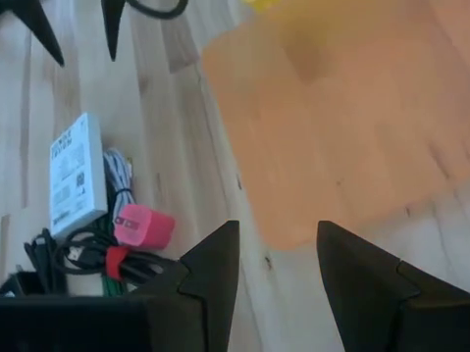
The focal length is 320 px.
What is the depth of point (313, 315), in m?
0.248
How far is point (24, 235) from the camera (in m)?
0.376
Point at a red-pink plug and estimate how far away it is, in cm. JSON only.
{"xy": [144, 226], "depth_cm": 27.6}
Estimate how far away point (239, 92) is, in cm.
32.8
